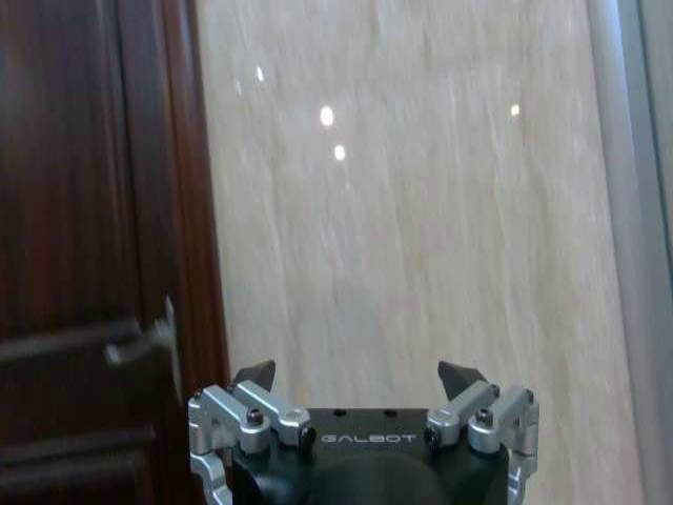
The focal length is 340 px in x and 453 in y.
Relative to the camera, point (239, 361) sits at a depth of 50.4 cm.
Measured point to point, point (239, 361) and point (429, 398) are 27.9 cm apart.
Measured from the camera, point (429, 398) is 48.1 cm away.
